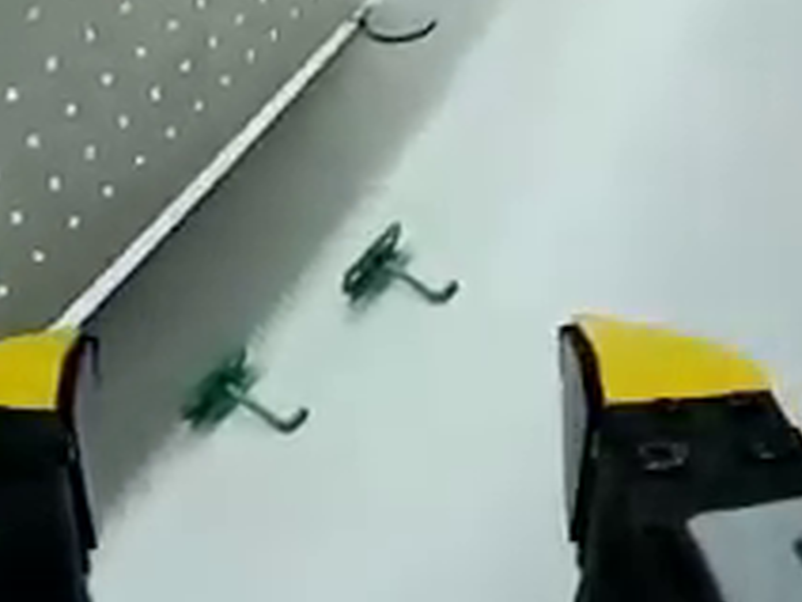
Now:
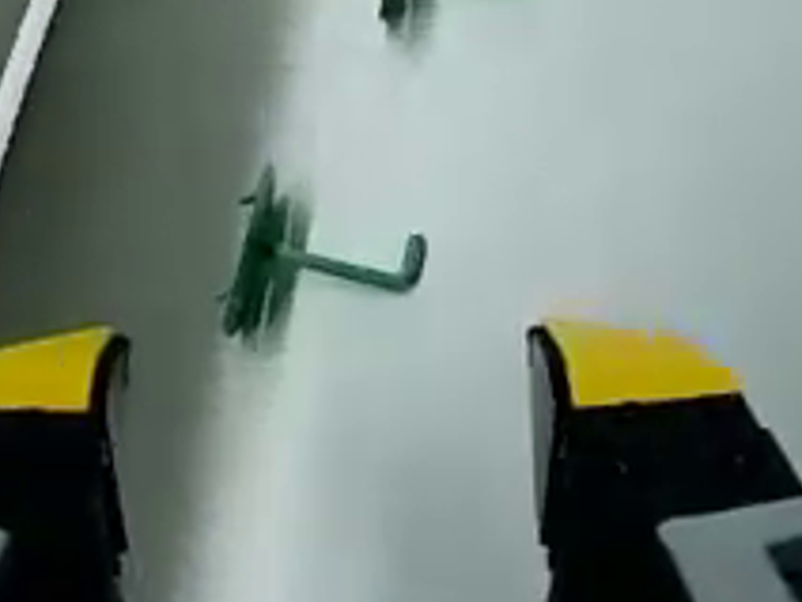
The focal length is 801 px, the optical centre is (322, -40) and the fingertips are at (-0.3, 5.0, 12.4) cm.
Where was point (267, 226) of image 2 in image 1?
[231, 372]
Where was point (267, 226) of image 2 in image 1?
[231, 372]
